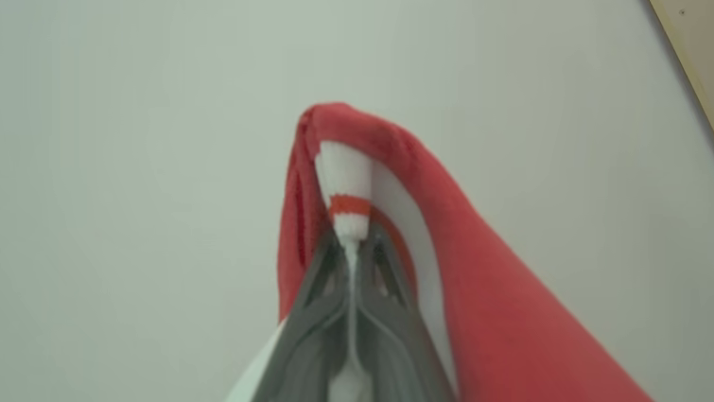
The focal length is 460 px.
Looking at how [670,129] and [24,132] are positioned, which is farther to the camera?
[670,129]

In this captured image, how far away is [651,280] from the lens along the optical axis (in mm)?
536

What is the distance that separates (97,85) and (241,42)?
0.135m

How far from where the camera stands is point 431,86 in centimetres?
49.9

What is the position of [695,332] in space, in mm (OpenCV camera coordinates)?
(419, 162, 558)

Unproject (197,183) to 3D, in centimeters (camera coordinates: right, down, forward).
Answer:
(-14.0, -1.6, 40.1)

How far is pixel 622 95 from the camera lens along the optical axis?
1.926ft

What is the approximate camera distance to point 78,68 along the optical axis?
39.3 cm

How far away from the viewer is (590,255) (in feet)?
1.691

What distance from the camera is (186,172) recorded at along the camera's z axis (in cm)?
40.0

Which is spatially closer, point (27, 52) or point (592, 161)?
point (27, 52)

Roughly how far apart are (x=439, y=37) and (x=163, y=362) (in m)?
0.426

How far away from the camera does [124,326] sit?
1.153 ft

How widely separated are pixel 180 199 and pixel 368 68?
0.754 feet

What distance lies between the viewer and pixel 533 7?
56.8 cm

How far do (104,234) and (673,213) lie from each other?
634 millimetres

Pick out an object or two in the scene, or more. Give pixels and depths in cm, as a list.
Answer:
- pale wall (23, 148): 36.4 cm

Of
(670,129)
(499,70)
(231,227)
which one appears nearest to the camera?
(231,227)
